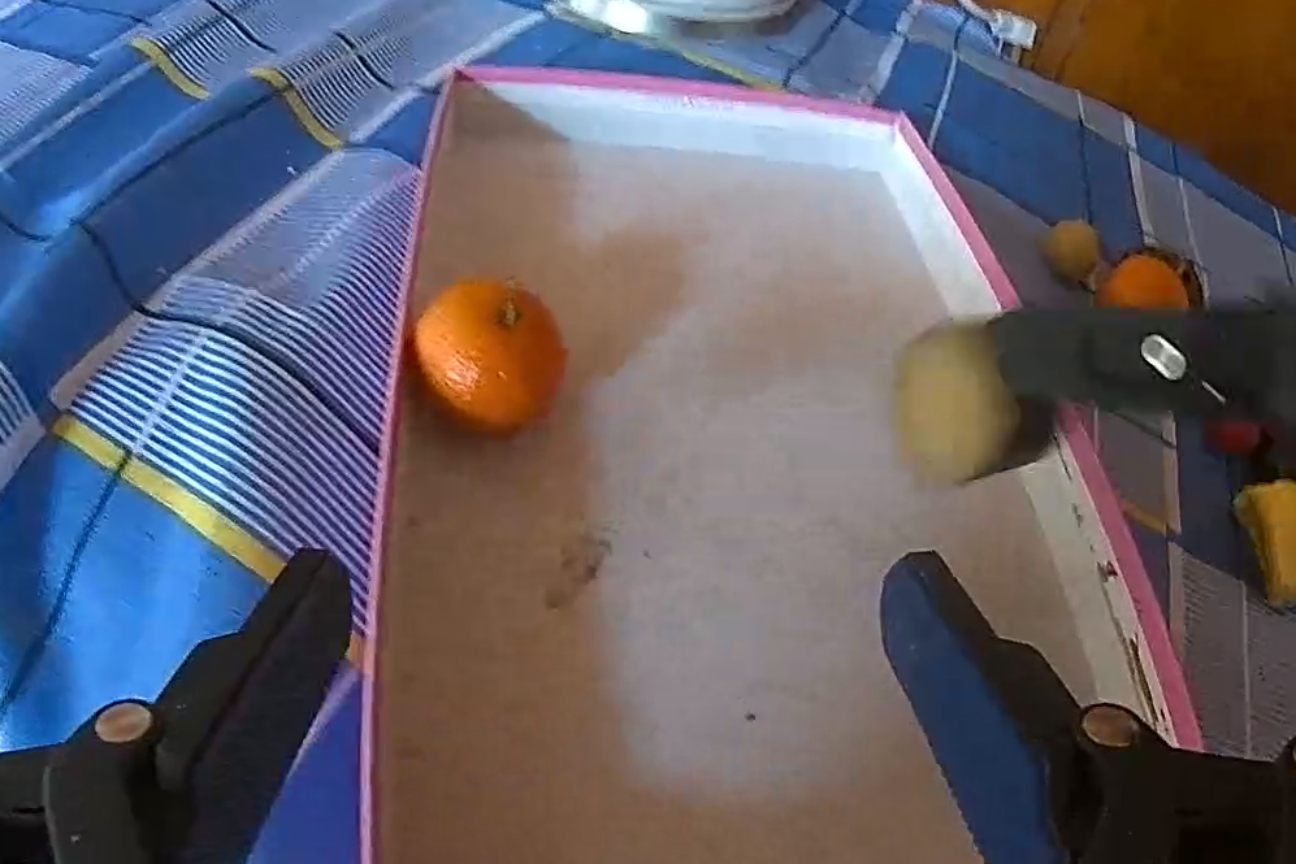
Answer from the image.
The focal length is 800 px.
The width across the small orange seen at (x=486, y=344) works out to 38 millimetres.
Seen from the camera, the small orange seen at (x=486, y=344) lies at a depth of 188 millimetres.
